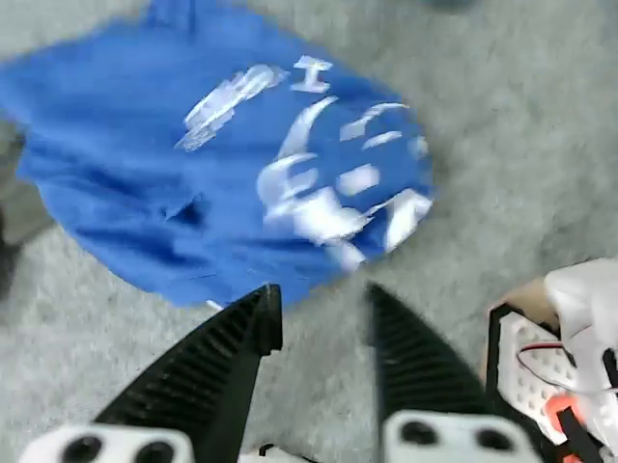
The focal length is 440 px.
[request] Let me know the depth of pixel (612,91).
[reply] 27.9 cm
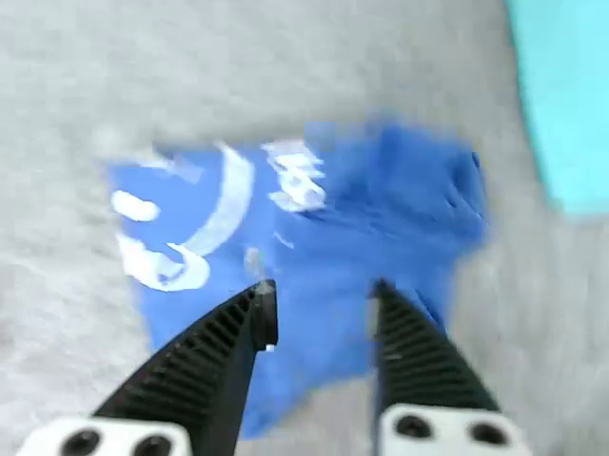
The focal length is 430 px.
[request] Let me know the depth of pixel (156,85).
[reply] 22.1 cm
